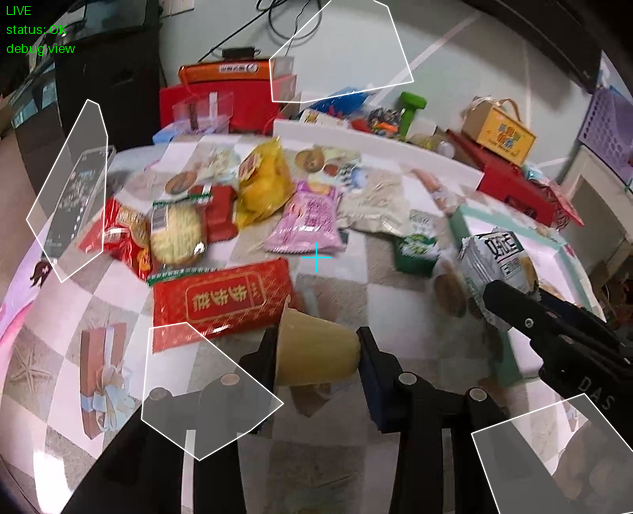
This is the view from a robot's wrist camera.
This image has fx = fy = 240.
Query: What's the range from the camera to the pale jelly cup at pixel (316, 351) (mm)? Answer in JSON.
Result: {"estimate_mm": 93}
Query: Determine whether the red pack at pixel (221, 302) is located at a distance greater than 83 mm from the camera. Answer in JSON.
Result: {"estimate": true}
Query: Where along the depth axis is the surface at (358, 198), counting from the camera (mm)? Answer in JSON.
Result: {"estimate_mm": 254}
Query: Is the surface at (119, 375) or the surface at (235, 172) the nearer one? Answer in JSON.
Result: {"estimate": "surface at (119, 375)"}
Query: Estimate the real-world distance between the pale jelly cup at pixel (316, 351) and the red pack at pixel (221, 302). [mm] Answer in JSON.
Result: {"estimate_mm": 100}
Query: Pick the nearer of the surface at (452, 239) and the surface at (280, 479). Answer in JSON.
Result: {"estimate": "surface at (280, 479)"}
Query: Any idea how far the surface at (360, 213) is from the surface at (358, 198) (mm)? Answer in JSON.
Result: {"estimate_mm": 31}
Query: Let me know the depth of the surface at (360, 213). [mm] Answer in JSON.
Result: {"estimate_mm": 233}
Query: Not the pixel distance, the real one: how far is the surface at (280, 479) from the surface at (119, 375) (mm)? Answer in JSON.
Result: {"estimate_mm": 135}
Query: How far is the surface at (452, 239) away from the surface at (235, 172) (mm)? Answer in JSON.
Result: {"estimate_mm": 291}
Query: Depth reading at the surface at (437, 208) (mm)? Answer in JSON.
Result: {"estimate_mm": 304}
